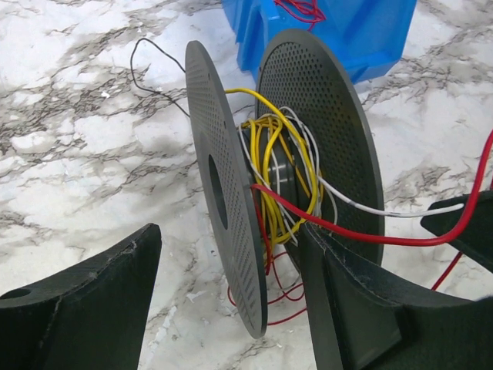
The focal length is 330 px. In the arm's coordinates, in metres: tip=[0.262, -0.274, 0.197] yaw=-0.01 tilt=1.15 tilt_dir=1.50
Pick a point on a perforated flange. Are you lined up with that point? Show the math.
Perforated flange: at (304, 82)
Spot straight below the gripper: (208, 259)
Offset right in the picture ~ 0.047 m
Offset up in the picture ~ 0.095 m
Picture right, in the arm's axes = (cos(yaw), sin(yaw)) = (cos(-0.01), sin(-0.01)) = (1.000, -0.010)
Picture up, in the arm's axes = (-sin(yaw), cos(yaw)) = (0.010, 1.000)
Move = offset right * picture right + offset up * picture up = 0.047 * (1.000, -0.010) + 0.095 * (0.010, 1.000) = (0.048, 0.095) m
Target = tip + move = (0.262, -0.274) + (0.048, 0.095) = (0.310, -0.179) m
Distance to move = sqrt(0.048**2 + 0.095**2) = 0.106 m
Lined up (within 0.02 m)? 0.106 >= 0.02, so no
